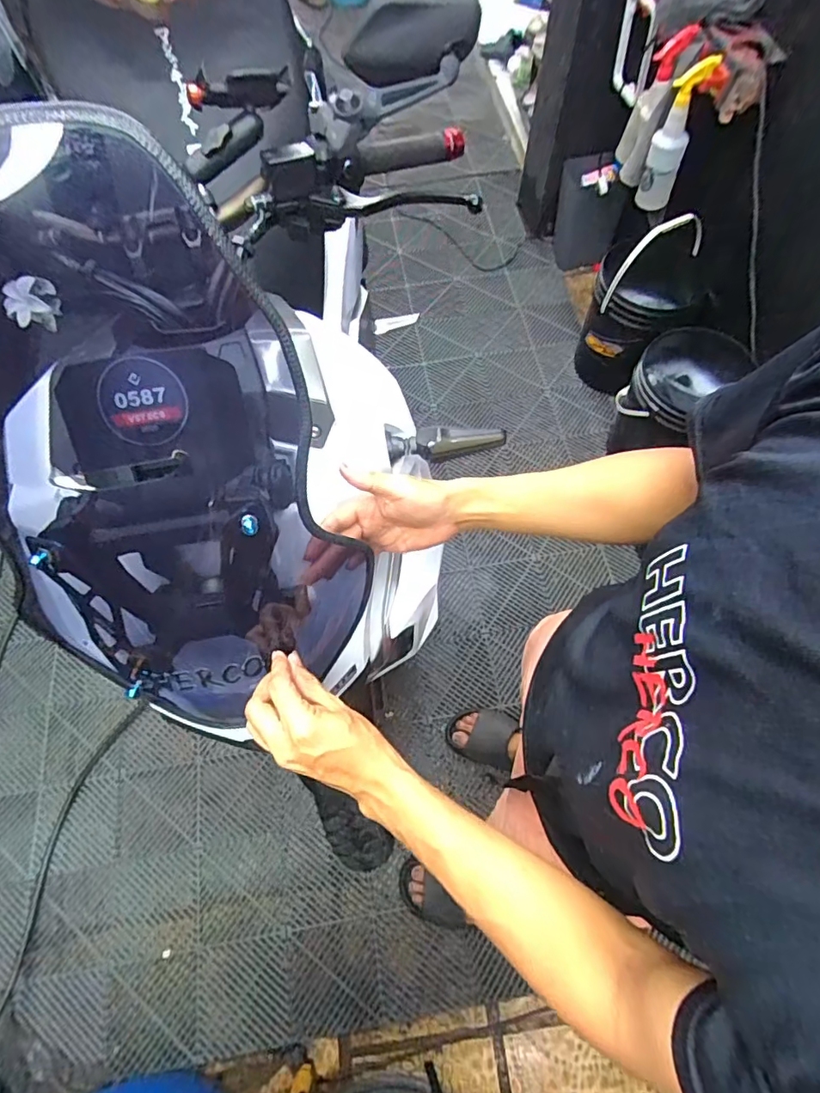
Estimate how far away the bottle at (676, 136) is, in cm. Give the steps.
Edge pixels: (713, 54), (639, 209)
Physical size ~ 40.7 cm
Size in pixels = sqrt((713 - 639)**2 + (209 - 54)**2) = 172 px
Focal length ~ 520 px
Depth = focal length * physical size / size in pixels = 520 * 40.7 / 172 = 123.0 cm
